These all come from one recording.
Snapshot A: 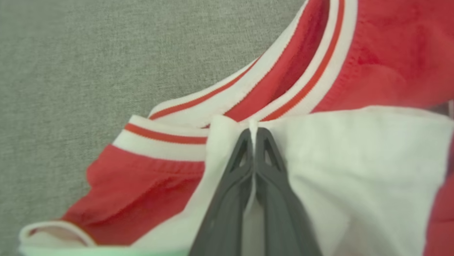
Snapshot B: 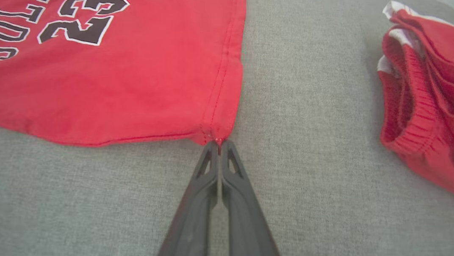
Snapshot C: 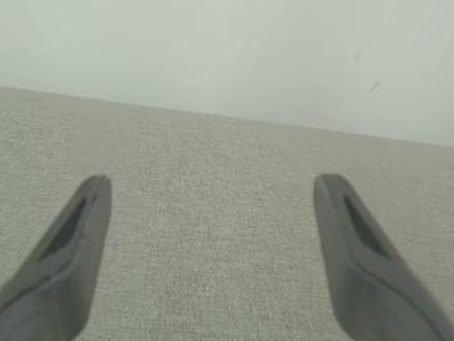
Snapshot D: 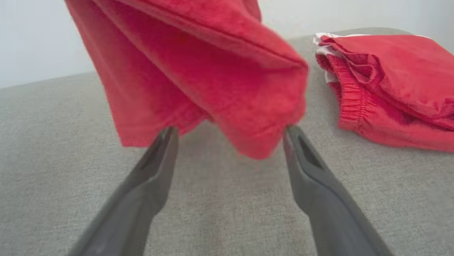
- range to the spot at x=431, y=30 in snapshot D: 58.2 cm.
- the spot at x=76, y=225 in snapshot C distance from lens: 9.1 cm.
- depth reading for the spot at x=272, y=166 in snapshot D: 21.2 cm.
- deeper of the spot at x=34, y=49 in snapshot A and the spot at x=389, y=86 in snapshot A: The spot at x=34, y=49 in snapshot A.
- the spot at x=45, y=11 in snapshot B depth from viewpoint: 23.2 cm.
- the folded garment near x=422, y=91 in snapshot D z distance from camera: 19.3 cm.
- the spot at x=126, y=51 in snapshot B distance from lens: 19.6 cm.
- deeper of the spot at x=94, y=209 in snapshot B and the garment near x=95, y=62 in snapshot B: The garment near x=95, y=62 in snapshot B.
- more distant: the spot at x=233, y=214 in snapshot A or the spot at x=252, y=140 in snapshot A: The spot at x=252, y=140 in snapshot A.
